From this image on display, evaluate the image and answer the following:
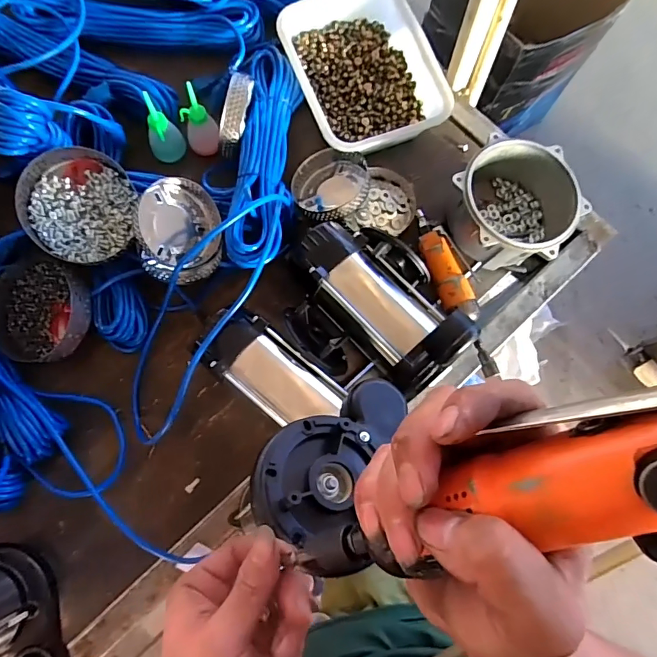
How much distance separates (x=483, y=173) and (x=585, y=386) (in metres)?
1.16

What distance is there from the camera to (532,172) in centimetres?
64.1

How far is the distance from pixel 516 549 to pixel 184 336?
0.53 meters

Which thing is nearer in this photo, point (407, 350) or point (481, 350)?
point (407, 350)

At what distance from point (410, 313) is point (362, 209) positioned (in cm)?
19.7

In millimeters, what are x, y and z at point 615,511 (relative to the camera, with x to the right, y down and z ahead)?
(87, 56, 140)

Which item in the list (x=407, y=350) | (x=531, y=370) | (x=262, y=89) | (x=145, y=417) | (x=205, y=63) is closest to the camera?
(x=407, y=350)

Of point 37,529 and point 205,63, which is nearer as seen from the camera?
point 37,529

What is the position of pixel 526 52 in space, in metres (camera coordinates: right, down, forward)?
(0.503, -0.708, 1.217)

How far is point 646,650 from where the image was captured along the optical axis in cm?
141.4

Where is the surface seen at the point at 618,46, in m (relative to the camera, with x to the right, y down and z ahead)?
(1.067, -1.041, 1.783)

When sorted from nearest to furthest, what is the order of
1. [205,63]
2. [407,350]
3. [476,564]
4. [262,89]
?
[476,564]
[407,350]
[262,89]
[205,63]

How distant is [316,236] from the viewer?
1.837ft

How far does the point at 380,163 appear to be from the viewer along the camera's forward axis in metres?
0.69

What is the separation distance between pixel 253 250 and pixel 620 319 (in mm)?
1573

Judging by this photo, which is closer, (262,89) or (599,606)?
(262,89)

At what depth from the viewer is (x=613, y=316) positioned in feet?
5.40

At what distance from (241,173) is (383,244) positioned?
0.20 metres

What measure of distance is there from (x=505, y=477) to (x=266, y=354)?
0.38 m

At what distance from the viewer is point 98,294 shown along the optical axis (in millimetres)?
576

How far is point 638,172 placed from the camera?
1.71m

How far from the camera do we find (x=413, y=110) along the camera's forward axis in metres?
0.69

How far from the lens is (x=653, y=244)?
5.706 ft
